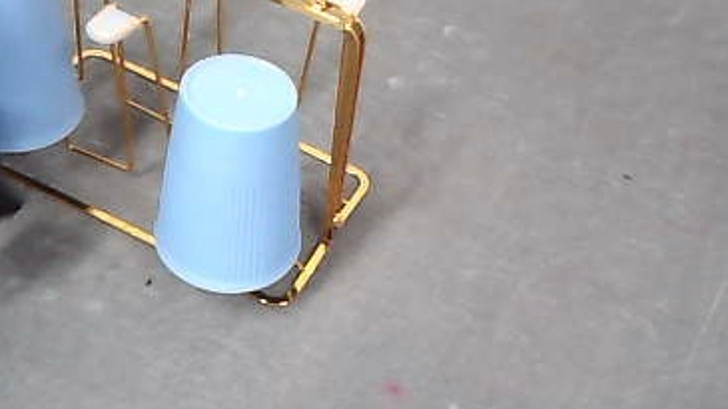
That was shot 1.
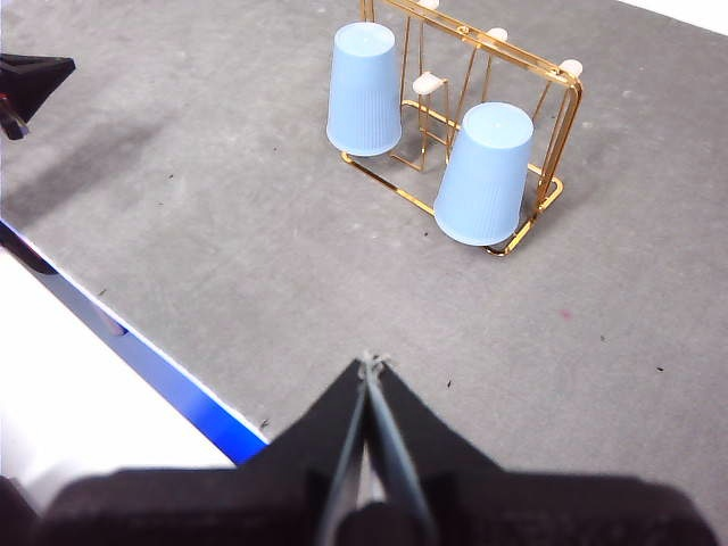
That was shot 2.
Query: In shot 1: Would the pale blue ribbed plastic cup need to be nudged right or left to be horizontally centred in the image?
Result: right
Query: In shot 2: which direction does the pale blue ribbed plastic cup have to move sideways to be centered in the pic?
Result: left
